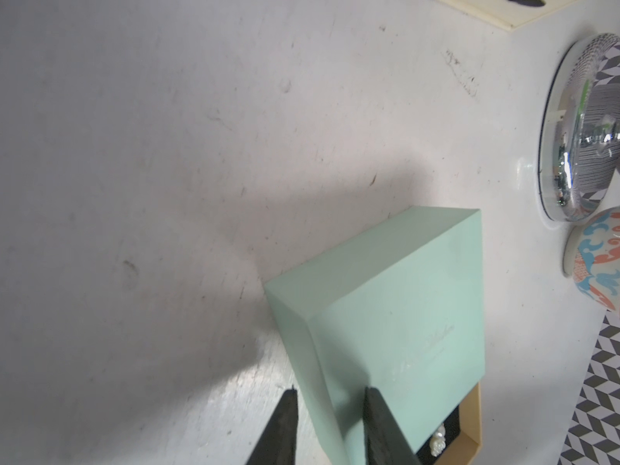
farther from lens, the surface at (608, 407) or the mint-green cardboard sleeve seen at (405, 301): The surface at (608, 407).
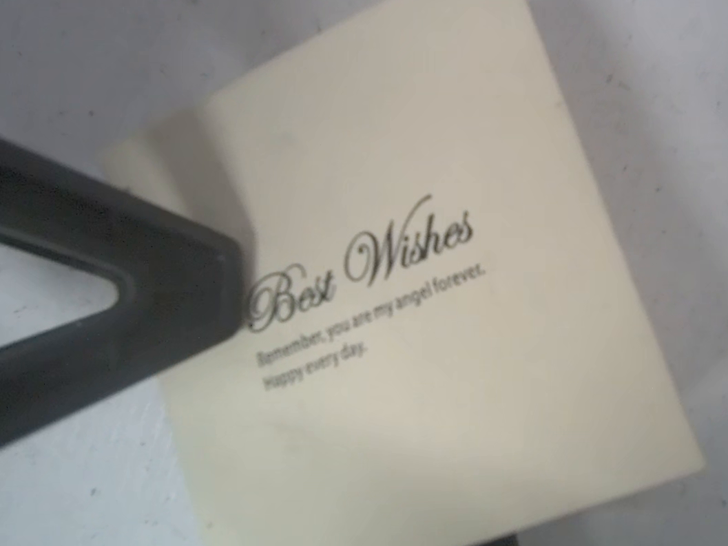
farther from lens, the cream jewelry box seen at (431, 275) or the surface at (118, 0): The surface at (118, 0).
